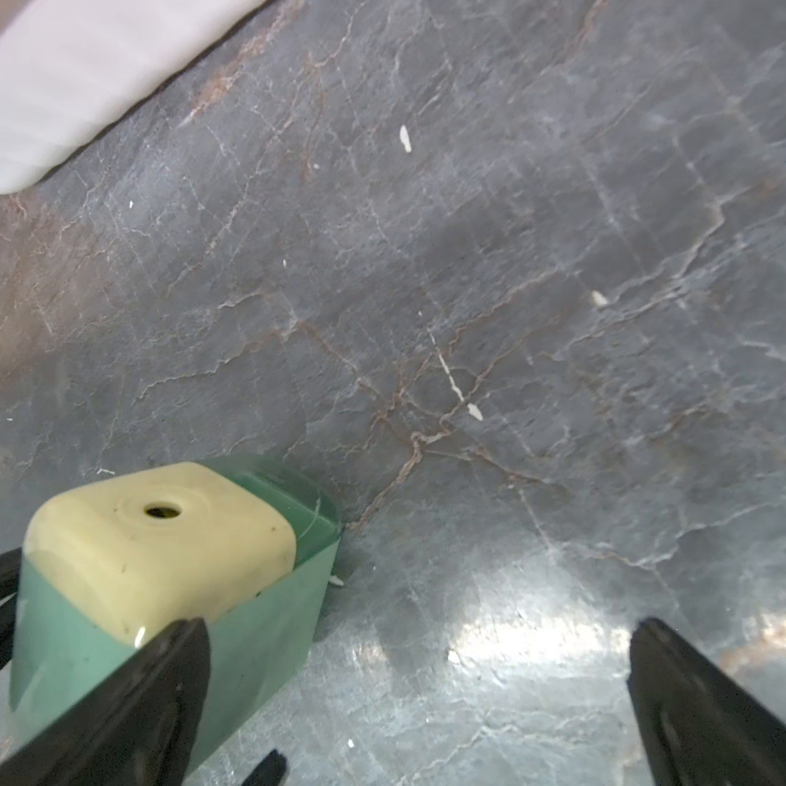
| gripper-frame offset to the smooth white tray at (25, 90) | 14.9cm left, 10.9cm up and 13.0cm forward. |
